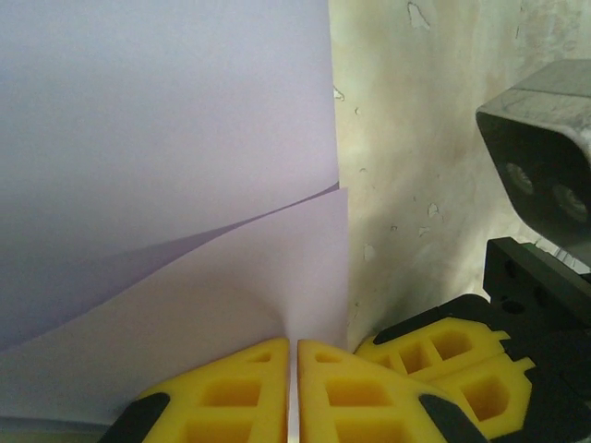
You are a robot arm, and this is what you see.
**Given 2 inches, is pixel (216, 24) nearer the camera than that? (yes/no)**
No.

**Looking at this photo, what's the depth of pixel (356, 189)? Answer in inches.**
4 inches.

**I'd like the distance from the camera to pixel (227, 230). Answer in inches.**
3 inches.

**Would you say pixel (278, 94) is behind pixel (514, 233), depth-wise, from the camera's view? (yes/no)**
No.

